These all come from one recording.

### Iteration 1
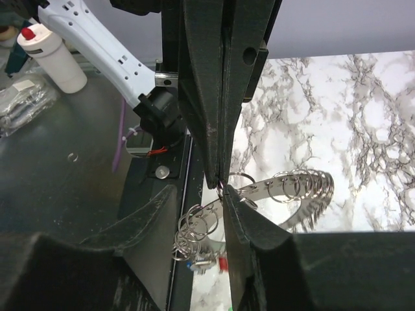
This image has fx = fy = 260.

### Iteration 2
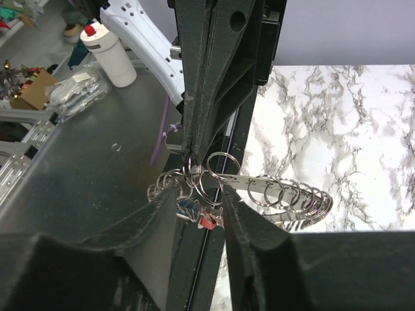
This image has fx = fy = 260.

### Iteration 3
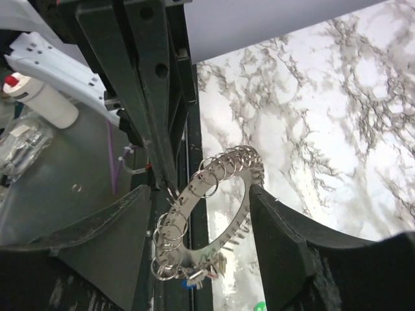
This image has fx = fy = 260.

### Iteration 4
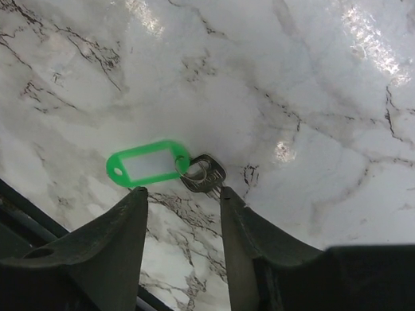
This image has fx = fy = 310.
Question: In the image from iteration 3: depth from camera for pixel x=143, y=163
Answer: About 561mm.

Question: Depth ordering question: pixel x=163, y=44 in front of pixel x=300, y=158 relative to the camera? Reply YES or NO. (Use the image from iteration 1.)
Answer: YES

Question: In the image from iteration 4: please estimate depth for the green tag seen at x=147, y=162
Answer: Close to 166mm.

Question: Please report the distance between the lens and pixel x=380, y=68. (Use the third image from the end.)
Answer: Close to 587mm.

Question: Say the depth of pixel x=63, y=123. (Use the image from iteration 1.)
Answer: About 646mm from the camera.

